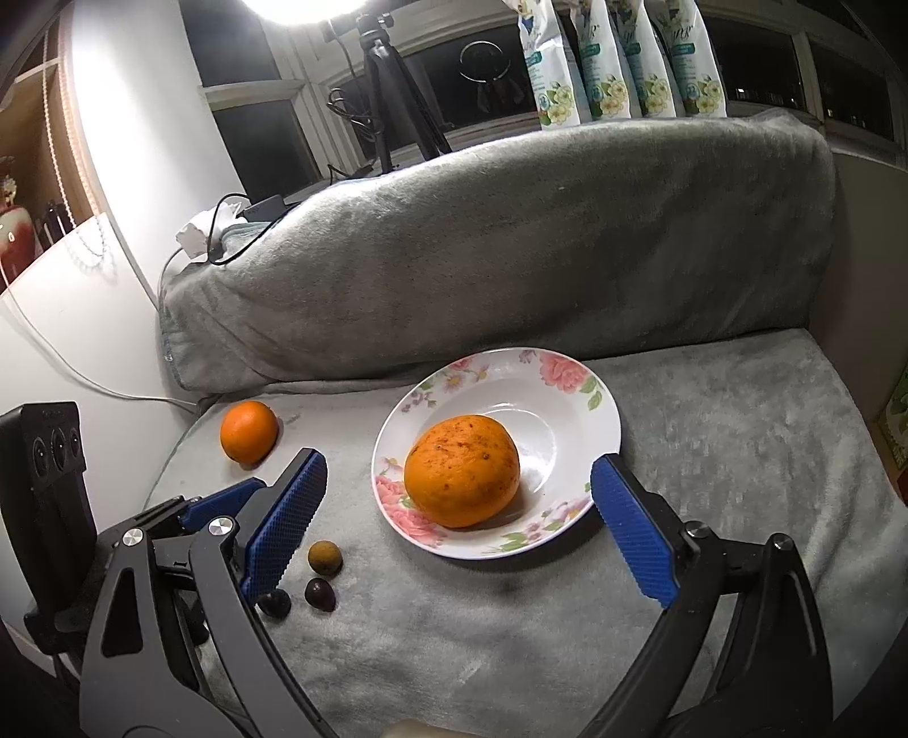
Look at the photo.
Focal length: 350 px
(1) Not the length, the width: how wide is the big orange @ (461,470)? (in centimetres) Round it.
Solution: I'd estimate 7 cm.
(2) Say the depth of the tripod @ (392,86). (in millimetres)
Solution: Close to 277 mm.
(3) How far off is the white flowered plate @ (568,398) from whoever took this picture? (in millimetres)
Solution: About 250 mm.
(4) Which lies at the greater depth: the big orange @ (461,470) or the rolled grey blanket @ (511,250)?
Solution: The rolled grey blanket sits farther back.
